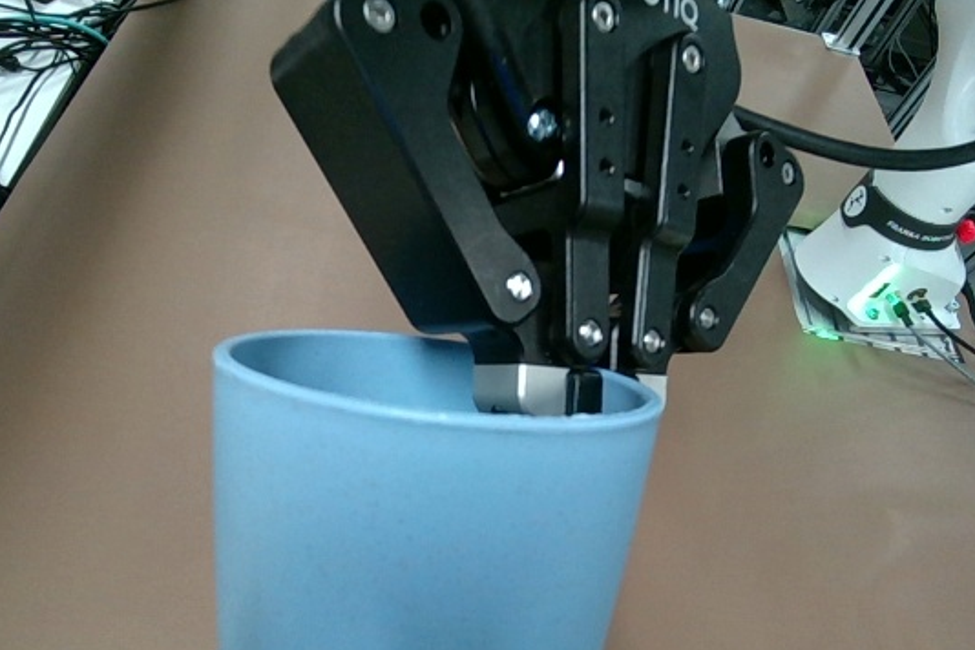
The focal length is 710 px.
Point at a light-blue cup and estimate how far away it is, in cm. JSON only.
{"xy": [422, 550], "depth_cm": 9.7}
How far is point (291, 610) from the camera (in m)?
0.10
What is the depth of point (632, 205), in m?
0.14
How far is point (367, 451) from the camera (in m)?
0.09
